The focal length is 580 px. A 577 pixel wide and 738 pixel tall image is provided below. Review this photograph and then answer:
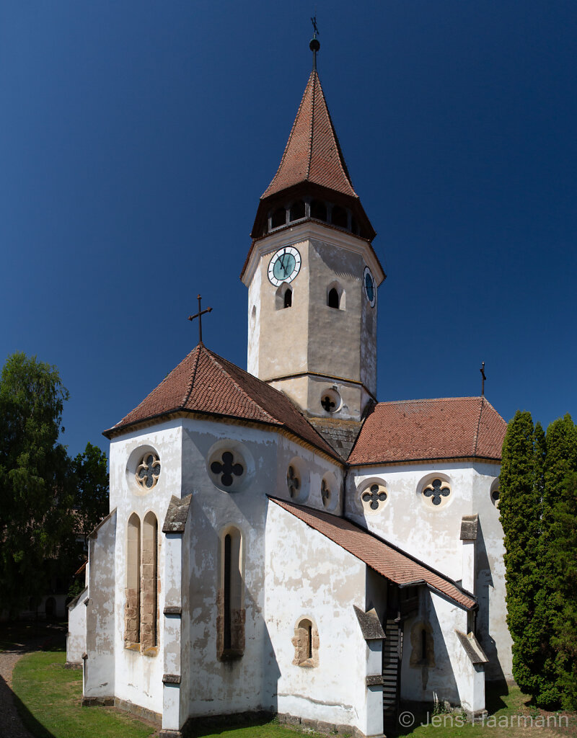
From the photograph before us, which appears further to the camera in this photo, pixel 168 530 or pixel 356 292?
pixel 356 292

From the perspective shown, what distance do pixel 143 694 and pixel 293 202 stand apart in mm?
20492

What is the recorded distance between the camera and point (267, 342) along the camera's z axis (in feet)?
86.2

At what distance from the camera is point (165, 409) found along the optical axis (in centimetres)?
1739

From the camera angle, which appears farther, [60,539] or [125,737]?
[60,539]

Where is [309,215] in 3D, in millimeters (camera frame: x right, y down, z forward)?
(960, -6912, 26094)

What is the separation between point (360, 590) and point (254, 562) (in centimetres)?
328

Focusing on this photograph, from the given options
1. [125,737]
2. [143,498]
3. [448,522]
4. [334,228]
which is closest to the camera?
[125,737]

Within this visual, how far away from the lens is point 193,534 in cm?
1612

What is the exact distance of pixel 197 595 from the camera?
15.8 meters

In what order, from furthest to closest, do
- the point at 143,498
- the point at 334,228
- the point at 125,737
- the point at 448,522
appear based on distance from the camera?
the point at 334,228
the point at 448,522
the point at 143,498
the point at 125,737

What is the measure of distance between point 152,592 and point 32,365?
62.0 ft

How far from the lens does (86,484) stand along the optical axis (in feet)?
114

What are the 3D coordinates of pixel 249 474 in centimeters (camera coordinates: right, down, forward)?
(-119, 321, 1756)

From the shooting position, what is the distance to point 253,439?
17.8 m

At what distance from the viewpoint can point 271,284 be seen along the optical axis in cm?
2666

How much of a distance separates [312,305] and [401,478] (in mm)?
8359

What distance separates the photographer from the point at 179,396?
17.8 metres

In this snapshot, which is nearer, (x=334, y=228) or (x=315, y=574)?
(x=315, y=574)

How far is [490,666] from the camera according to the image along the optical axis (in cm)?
2062

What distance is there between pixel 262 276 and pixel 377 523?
12.2 m

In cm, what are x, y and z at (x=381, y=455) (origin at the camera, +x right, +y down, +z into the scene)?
(380, 351, 2356)

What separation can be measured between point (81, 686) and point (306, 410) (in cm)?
1294
